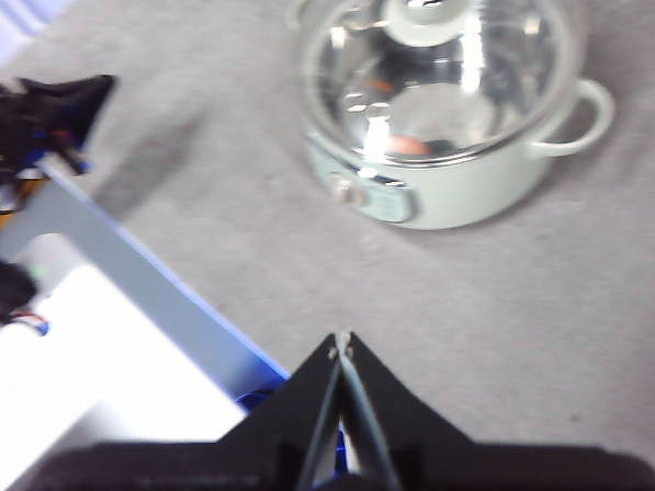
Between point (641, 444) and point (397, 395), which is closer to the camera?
point (397, 395)

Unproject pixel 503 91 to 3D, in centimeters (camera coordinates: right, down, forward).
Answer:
(17.8, -15.7, 50.1)

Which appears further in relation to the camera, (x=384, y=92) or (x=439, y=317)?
(x=384, y=92)

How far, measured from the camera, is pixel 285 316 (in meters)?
0.498

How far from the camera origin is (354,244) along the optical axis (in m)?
0.512

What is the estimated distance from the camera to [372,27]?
0.499 m

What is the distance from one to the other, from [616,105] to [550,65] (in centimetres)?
15.3

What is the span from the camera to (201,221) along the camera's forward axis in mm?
564

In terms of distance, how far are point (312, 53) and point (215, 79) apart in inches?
8.96

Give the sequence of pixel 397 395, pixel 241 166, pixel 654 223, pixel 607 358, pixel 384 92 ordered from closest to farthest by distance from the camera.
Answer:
1. pixel 397 395
2. pixel 607 358
3. pixel 654 223
4. pixel 384 92
5. pixel 241 166

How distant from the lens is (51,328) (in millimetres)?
542

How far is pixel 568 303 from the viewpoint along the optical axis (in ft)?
1.449

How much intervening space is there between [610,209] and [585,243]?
0.043m

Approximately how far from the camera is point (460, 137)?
20.00 inches

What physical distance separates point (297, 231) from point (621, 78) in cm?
37.9

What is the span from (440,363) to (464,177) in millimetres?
172

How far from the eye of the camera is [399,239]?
50.3 cm

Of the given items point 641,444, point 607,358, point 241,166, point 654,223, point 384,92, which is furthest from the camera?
point 241,166

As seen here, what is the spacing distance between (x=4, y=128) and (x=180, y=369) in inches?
10.70

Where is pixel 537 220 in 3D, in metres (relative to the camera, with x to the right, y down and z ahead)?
(0.205, -0.024, 0.479)

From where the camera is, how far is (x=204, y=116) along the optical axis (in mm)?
625

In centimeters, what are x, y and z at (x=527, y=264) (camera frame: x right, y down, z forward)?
(18.9, 1.8, 46.4)

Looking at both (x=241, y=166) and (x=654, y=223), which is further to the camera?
(x=241, y=166)
